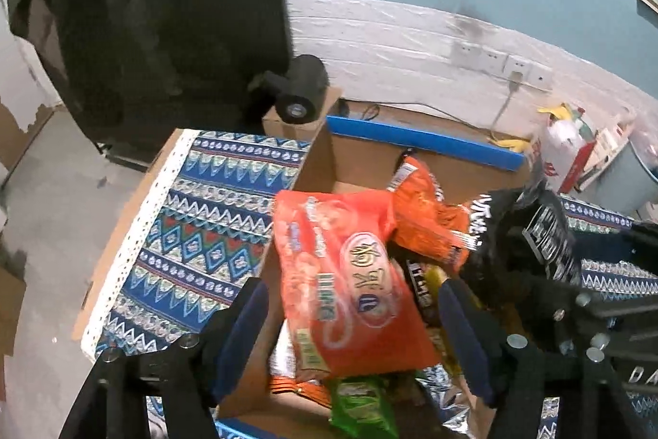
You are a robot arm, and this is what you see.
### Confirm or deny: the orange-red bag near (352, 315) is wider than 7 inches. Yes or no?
No

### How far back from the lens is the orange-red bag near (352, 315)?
Roughly 19.1 centimeters

